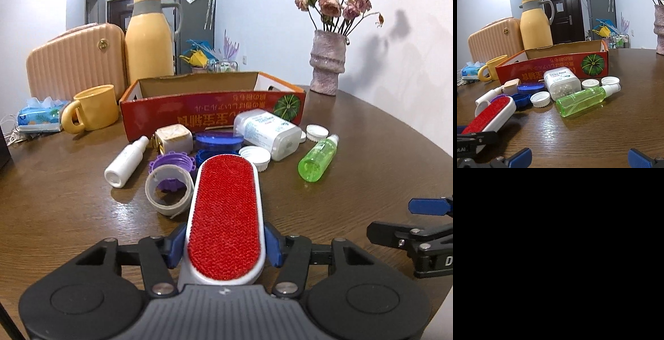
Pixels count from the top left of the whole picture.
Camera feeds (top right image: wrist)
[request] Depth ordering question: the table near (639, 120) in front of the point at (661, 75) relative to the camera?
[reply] Yes.
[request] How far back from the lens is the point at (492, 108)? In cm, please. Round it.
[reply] ~24 centimeters.
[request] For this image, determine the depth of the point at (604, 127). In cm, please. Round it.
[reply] ~21 centimeters.
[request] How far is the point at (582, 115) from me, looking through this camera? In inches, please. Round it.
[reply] ~10 inches.
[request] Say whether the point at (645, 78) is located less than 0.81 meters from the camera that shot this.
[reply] Yes.
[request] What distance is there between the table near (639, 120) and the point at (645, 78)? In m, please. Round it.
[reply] ~0.18 meters.
